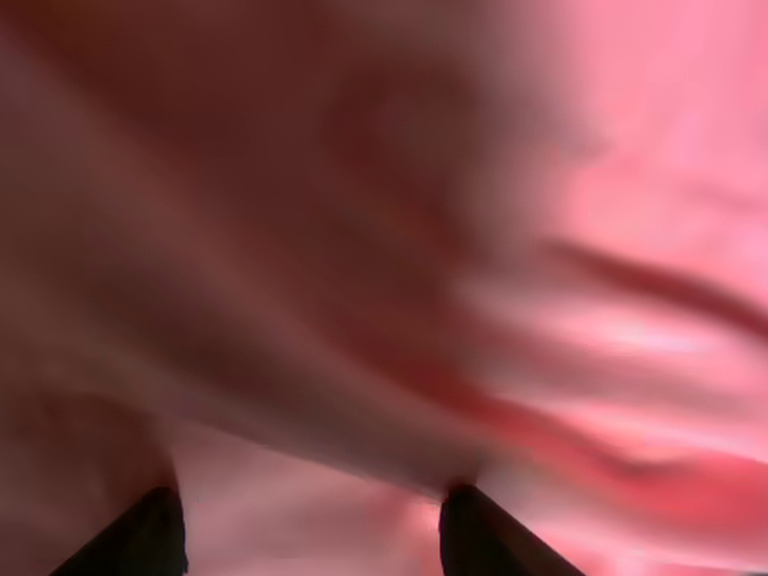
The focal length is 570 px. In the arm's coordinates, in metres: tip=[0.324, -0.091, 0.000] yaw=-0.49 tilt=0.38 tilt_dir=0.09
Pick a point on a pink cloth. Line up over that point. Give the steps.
Pink cloth: at (124, 253)
Going straight down, the gripper lands at: (297, 494)
Offset right in the picture ≈ -0.027 m
Offset up in the picture ≈ 0.044 m
Picture right, in the arm's axes = (cos(yaw), sin(yaw)) = (cos(-0.49), sin(-0.49)) = (0.882, -0.471)
Picture up, in the arm's axes = (-sin(yaw), cos(yaw)) = (0.471, 0.882)
Move = offset right × picture right + offset up × picture up = -0.027 × (0.882, -0.471) + 0.044 × (0.471, 0.882) = (-0.003, 0.052) m
New position = tip + move = (0.324, -0.091) + (-0.003, 0.052) = (0.321, -0.039) m
Distance to move = √((-0.003)² + 0.052²) = 0.052 m
Lined up already (within 0.02 m)? 0.052 ≥ 0.02, so no
